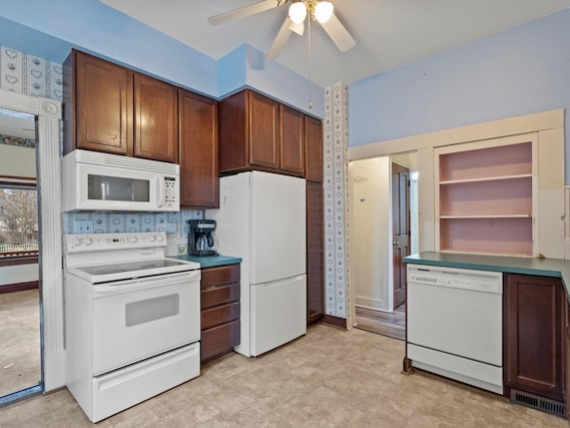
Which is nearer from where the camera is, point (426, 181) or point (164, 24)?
point (164, 24)

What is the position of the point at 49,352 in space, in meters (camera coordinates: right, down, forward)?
(-1.73, 1.01, 2.12)

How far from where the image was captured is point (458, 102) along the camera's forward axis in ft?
9.17

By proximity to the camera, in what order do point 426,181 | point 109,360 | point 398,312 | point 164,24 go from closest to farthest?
point 109,360
point 164,24
point 426,181
point 398,312

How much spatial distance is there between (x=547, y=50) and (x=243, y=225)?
280 centimetres

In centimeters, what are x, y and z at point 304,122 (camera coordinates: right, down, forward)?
(21, -103, 336)

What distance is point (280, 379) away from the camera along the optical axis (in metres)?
2.32

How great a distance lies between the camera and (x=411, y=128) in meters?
3.08

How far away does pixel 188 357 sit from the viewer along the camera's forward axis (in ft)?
7.42

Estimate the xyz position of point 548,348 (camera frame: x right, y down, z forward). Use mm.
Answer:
(1627, 832, 1906)

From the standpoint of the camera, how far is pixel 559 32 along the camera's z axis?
7.74ft

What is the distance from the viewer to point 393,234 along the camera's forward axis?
4.05 metres

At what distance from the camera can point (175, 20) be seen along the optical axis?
89.1 inches

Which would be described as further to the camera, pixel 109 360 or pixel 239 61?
pixel 239 61

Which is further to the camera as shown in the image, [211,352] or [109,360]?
[211,352]

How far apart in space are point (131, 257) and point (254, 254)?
3.42ft

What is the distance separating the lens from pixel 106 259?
2.32 m

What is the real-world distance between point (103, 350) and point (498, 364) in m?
2.58

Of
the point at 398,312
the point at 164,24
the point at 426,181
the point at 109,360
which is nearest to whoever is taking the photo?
the point at 109,360

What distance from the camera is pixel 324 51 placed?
2.77m

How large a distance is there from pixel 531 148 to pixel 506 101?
0.44 m

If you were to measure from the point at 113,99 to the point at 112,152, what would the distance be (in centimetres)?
39

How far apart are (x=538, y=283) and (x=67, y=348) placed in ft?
10.6
